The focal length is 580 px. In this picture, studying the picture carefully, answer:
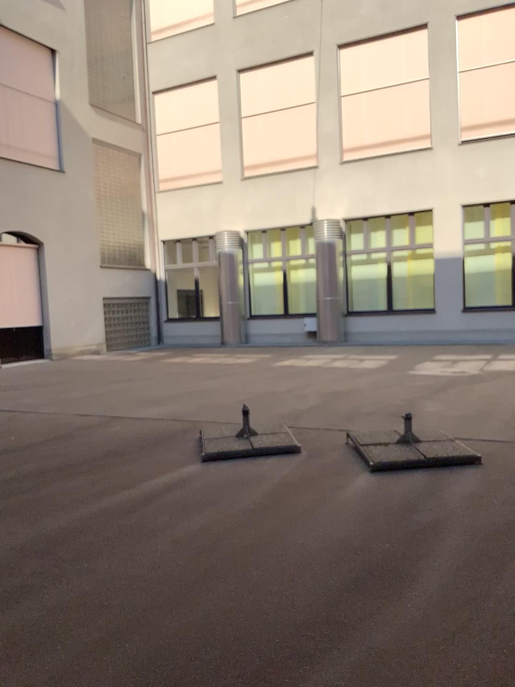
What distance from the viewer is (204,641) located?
7.95 feet

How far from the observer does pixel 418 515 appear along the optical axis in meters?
3.59

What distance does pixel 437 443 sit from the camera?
4.89 meters

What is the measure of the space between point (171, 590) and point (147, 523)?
2.97 feet

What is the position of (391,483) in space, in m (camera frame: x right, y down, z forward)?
(0.96, 1.02, 4.17)

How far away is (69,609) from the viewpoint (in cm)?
273

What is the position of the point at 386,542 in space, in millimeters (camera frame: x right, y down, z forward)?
(714, 1122, 3248)

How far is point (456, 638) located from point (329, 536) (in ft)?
3.55

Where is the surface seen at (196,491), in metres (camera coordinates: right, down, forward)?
(-0.46, 1.10, 4.27)

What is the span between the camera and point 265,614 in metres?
2.59

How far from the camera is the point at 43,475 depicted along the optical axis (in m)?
4.86

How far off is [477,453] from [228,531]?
2254mm

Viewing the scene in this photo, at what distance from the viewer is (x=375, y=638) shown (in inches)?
93.3

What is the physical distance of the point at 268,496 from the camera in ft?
13.3

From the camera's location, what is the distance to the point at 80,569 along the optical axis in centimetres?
312
